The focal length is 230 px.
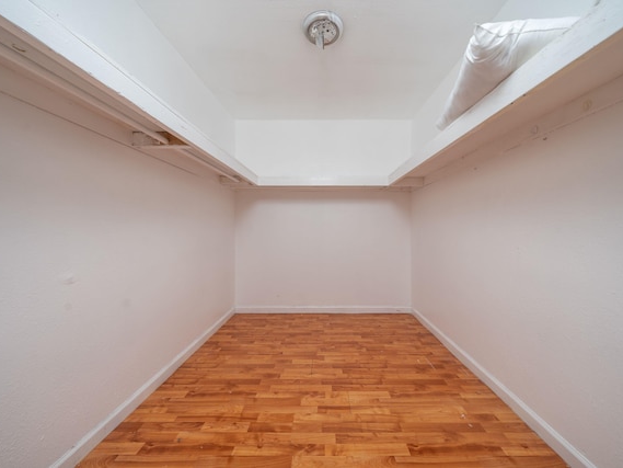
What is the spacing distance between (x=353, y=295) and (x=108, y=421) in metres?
2.45

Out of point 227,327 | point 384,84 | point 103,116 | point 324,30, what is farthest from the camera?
point 227,327

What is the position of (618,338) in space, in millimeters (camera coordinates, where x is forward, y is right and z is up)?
(889, 1233, -417)

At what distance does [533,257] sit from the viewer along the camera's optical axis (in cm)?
125

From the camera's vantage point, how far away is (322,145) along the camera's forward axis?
9.95 feet

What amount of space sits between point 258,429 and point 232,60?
8.77 feet

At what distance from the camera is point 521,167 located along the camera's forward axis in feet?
4.39

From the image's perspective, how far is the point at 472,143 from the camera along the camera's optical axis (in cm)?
161

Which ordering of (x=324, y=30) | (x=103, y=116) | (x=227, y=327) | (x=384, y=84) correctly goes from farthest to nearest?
(x=227, y=327) → (x=384, y=84) → (x=324, y=30) → (x=103, y=116)

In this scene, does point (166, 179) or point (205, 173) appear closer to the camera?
point (166, 179)

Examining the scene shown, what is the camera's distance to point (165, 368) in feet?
5.69

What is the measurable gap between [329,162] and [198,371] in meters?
2.60

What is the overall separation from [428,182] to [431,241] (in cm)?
66

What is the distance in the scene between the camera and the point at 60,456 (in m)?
1.07

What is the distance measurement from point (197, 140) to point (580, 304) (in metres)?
2.17

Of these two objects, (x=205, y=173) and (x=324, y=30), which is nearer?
(x=324, y=30)

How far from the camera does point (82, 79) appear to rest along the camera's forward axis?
89 centimetres

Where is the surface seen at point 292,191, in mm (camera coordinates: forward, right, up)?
(3070, -239, 570)

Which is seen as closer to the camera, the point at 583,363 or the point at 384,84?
the point at 583,363

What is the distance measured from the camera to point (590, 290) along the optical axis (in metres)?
0.98

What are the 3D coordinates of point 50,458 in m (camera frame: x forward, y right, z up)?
(1.04, -1.13, -0.98)

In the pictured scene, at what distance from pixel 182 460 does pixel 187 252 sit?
1.39 m

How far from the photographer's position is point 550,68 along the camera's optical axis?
789 millimetres
